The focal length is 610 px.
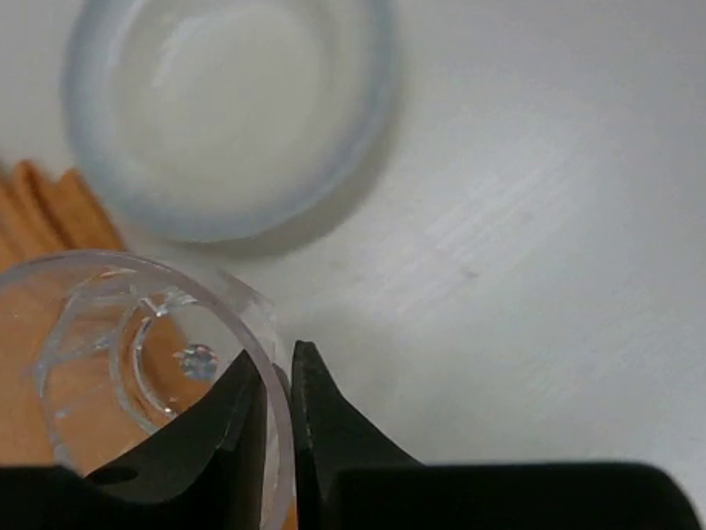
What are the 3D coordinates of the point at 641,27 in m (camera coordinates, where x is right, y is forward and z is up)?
(0.134, 0.296, 0.111)

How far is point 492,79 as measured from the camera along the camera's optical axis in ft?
1.010

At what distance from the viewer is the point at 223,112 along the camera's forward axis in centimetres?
32.4

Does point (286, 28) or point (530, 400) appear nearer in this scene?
point (530, 400)

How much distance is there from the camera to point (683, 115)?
0.944 ft

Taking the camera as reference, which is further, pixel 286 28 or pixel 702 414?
pixel 286 28

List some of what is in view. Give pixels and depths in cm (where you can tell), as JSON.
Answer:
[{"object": "clear glass", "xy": [70, 351]}, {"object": "white bowl", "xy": [230, 88], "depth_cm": 32.6}]

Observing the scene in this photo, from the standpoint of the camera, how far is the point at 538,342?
0.946ft

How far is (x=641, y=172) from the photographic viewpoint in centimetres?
28.8

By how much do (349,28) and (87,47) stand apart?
0.482 feet

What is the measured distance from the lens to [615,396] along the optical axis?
0.279 m

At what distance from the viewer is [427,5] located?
319mm

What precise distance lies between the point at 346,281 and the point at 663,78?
17.4 centimetres

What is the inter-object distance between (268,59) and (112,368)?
0.600 feet

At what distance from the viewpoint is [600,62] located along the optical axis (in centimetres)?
29.8

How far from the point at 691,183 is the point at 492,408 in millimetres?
134

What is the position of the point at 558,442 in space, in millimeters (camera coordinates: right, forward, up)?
(92, 281, -80)

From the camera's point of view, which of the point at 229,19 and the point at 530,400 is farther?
the point at 229,19
